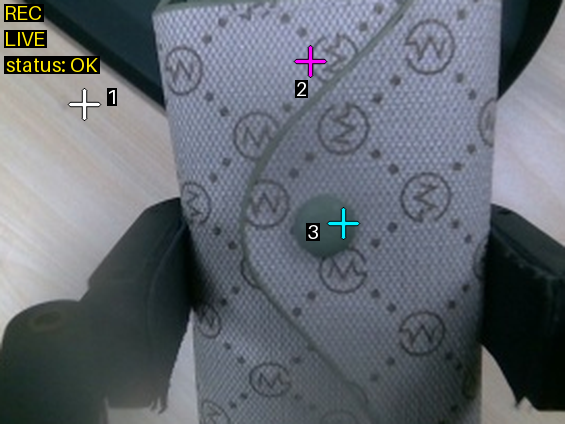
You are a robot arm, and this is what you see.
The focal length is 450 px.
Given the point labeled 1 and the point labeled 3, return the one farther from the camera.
point labeled 1
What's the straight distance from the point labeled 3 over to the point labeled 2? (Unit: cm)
2.7
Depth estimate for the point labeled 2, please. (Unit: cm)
7.1
